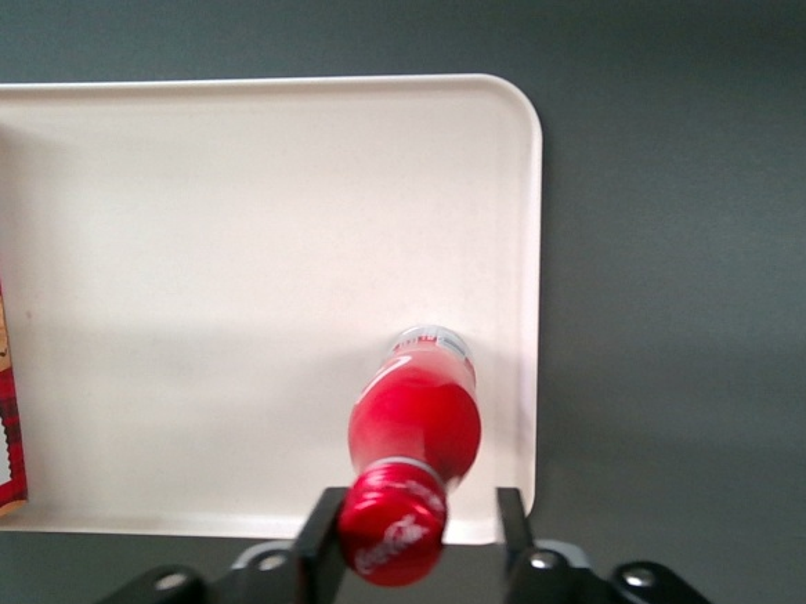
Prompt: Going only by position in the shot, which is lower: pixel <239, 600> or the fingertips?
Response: Pixel <239, 600>

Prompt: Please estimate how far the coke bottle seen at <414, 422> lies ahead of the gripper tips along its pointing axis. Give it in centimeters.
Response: 2.0 centimeters

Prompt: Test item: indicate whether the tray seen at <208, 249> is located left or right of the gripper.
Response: Left

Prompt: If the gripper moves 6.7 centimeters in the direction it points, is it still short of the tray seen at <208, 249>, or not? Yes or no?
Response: Yes

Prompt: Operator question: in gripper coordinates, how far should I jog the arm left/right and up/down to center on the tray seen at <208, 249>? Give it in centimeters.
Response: 13.1 centimeters left and 8.1 centimeters up

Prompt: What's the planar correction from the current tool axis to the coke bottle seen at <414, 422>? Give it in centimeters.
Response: 0.2 centimeters left and 2.2 centimeters up

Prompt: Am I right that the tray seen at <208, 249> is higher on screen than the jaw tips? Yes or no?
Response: Yes

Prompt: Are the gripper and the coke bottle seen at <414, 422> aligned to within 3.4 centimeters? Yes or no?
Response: Yes

